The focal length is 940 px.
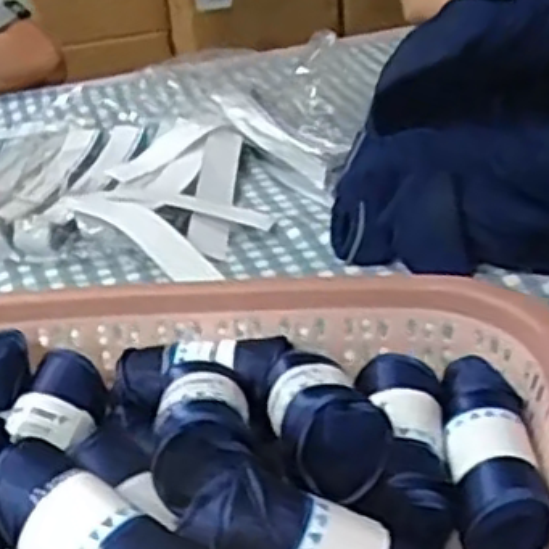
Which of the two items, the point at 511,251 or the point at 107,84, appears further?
the point at 107,84

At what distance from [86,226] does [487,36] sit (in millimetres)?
363

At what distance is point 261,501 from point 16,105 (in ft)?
2.911

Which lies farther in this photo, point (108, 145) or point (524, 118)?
point (108, 145)

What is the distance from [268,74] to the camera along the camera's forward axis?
114.5 centimetres

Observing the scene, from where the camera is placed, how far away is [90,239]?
796 millimetres

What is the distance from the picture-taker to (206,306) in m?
0.519

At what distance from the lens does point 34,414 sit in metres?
0.462

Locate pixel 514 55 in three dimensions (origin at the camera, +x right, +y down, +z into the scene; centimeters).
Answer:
(19.2, -17.5, 77.1)

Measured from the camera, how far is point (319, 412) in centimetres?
38.6

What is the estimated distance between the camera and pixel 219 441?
39.4 centimetres

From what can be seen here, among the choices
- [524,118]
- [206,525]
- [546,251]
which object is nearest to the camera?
[206,525]

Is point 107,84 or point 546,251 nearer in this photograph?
point 546,251

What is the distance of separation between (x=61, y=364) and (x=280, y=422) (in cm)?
13.9

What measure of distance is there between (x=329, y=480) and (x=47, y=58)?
3.296 ft

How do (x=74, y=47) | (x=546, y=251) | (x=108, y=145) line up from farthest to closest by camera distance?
(x=74, y=47)
(x=108, y=145)
(x=546, y=251)

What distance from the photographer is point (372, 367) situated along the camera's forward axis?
1.528 ft

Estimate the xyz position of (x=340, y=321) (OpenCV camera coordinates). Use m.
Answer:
(0.036, 0.025, 0.512)

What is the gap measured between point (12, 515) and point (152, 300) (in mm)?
185

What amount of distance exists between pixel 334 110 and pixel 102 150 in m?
0.238

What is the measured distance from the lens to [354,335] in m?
0.509

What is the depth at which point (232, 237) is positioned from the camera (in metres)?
0.797

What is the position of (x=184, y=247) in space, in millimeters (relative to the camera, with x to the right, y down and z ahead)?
(-71, -21, 742)
